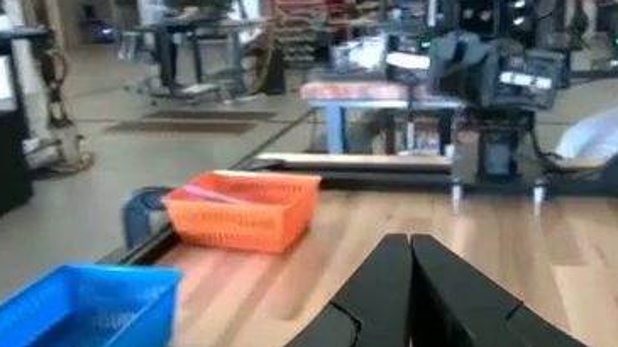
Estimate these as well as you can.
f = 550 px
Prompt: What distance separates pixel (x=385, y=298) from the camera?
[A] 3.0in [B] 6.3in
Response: [A]

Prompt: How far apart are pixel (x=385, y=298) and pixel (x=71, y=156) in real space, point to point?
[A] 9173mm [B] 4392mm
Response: [B]

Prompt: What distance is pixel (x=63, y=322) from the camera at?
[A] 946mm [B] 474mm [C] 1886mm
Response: [B]

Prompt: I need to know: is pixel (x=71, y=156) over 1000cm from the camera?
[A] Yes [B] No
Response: [B]

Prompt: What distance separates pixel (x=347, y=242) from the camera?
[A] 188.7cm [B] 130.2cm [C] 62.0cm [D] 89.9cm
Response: [C]

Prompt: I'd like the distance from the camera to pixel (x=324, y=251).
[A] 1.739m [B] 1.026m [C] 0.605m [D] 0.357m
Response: [C]

